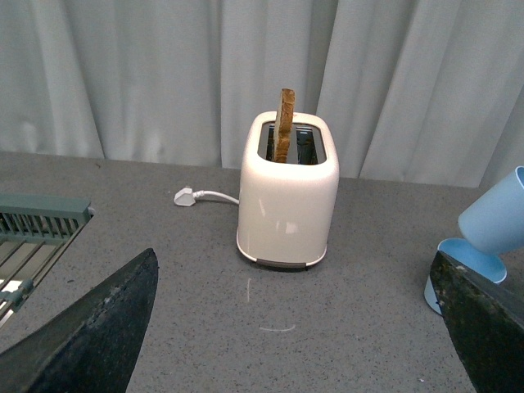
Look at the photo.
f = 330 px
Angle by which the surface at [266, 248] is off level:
88°
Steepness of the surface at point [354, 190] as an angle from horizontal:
0°
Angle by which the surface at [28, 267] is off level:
10°
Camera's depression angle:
33°
